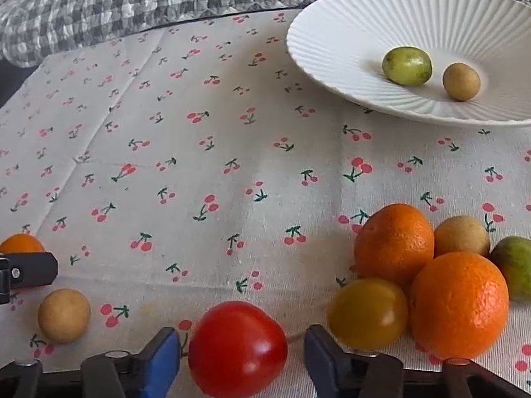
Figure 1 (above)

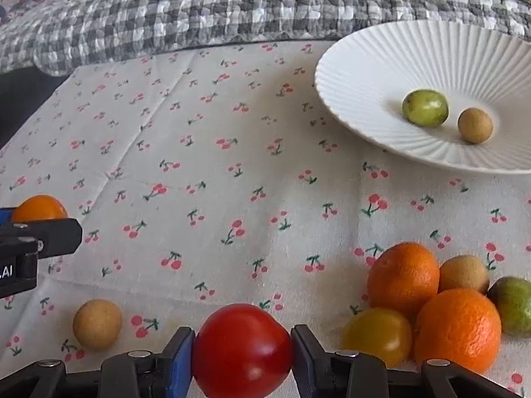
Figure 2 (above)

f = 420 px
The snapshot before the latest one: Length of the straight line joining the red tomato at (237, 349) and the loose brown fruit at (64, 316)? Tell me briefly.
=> 10.6 centimetres or so.
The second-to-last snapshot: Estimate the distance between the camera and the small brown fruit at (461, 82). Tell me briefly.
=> Somewhere near 22.2 centimetres.
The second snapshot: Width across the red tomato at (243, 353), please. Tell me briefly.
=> Just about 3.2 centimetres.
